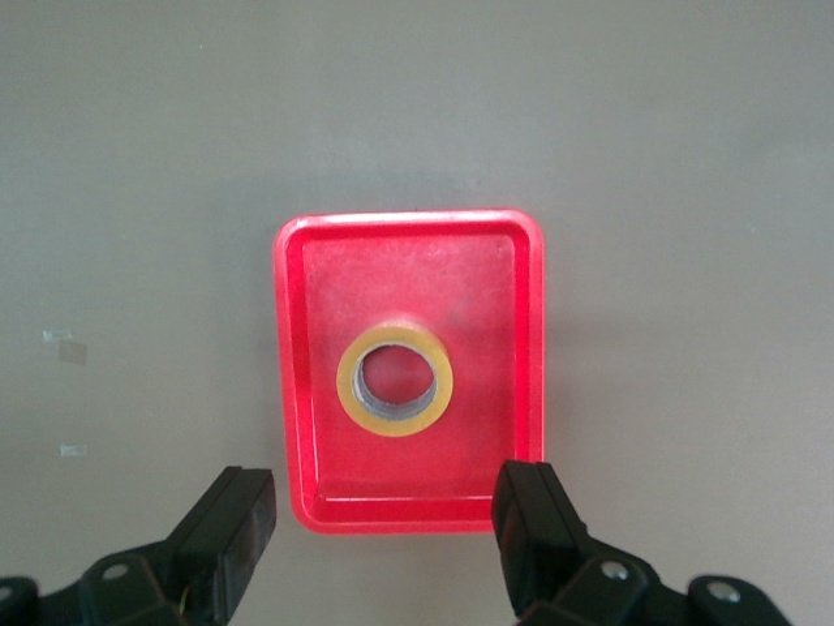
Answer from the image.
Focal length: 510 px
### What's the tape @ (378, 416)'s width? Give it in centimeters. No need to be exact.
11

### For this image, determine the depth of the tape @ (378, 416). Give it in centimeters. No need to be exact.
50

